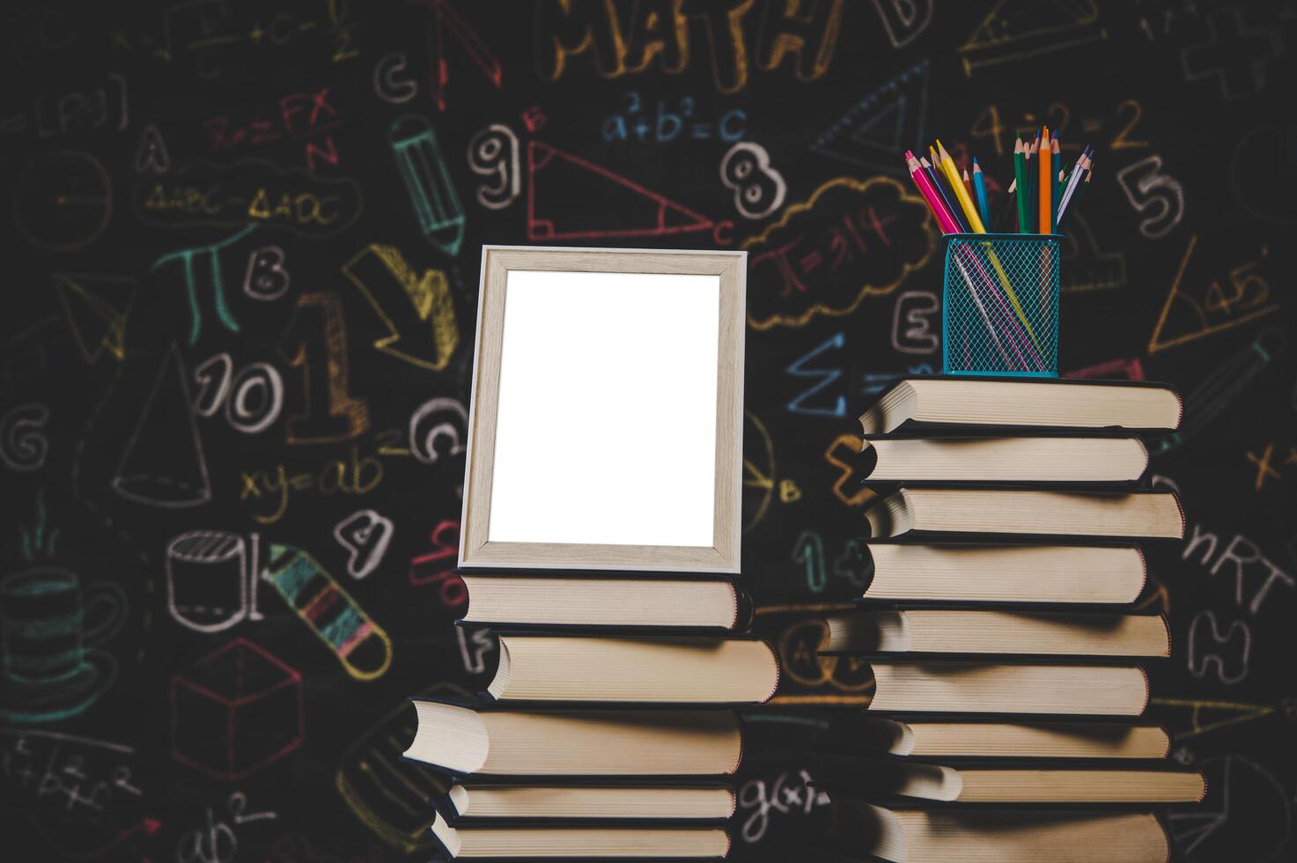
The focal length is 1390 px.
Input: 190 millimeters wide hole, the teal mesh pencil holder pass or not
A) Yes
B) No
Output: A
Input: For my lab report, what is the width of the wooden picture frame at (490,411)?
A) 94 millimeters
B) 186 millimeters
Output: B
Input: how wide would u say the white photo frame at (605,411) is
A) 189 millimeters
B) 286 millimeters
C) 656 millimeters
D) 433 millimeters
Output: A
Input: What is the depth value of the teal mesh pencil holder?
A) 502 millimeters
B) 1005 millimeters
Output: B
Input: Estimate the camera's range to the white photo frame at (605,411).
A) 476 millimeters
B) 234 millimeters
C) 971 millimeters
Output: C
